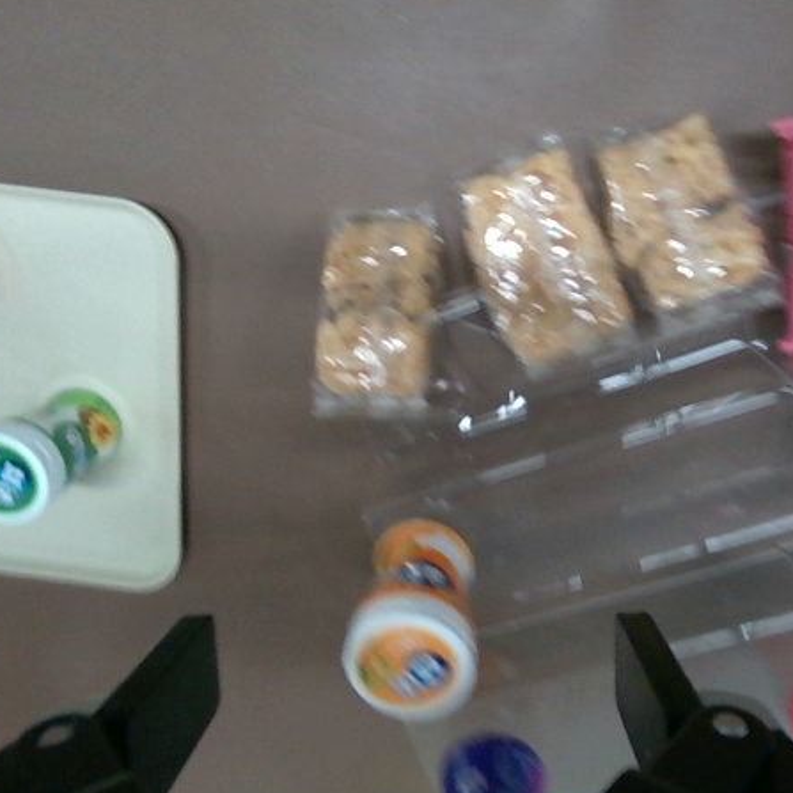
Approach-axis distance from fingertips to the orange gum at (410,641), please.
around 0.123 m
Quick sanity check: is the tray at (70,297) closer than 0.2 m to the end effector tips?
nope
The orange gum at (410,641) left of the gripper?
yep
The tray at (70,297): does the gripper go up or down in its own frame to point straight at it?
up
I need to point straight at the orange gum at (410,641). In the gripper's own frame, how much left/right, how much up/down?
0.014 m left, 0.070 m down
